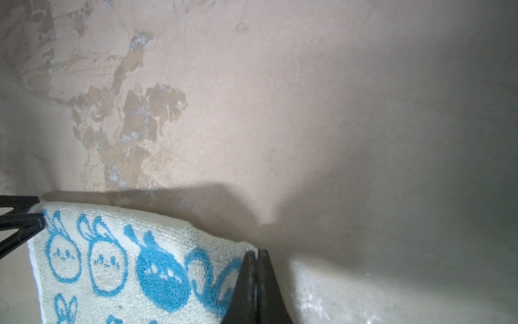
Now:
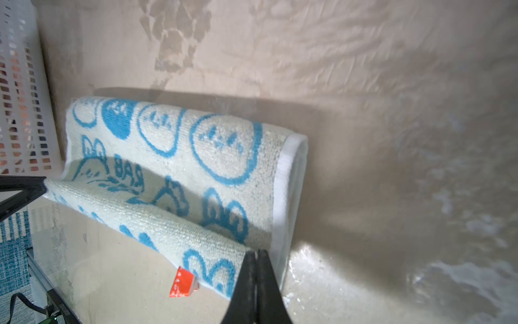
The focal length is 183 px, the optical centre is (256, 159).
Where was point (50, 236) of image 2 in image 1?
out of view
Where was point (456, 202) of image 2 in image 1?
out of view
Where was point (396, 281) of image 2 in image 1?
out of view
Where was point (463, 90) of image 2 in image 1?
out of view
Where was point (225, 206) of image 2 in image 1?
out of view
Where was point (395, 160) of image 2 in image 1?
out of view
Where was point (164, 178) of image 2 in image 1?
out of view
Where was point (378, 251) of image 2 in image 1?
out of view
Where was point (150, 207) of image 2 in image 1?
out of view
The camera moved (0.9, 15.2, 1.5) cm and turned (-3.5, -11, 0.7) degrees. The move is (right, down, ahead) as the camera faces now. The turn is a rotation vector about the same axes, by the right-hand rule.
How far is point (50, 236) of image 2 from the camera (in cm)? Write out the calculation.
Same point in image 1: out of view, so can't triangulate
Depth ~ 38.8 cm
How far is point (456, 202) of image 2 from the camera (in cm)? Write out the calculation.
Same point in image 1: out of view, so can't triangulate
Depth ~ 7.5 cm
